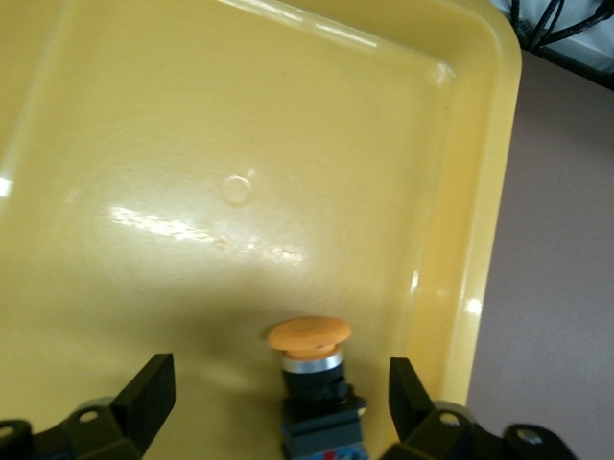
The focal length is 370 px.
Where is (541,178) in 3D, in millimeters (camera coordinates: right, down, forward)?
(151, -34, 239)

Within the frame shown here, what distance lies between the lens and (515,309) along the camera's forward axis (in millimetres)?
225

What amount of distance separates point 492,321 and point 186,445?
181 mm

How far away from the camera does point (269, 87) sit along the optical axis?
0.204 m

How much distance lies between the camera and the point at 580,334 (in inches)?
9.19

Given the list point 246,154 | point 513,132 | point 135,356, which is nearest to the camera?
point 135,356

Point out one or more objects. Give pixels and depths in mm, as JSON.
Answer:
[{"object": "yellow tray", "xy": [239, 143], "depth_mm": 198}, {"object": "yellow-capped button", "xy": [311, 375], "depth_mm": 167}]

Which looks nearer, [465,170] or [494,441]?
[494,441]

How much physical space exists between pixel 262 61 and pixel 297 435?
19.0 cm

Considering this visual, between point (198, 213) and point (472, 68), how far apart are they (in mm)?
176

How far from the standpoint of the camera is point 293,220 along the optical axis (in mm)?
199

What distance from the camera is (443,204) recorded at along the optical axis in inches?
8.29

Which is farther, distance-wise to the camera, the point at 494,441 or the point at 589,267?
the point at 589,267

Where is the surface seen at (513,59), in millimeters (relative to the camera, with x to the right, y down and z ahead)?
(112, -94, 201)

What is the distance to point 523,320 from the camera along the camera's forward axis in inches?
8.87

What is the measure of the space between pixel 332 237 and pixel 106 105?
13.3cm

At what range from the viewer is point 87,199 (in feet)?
0.587

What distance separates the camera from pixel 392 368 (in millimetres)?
139
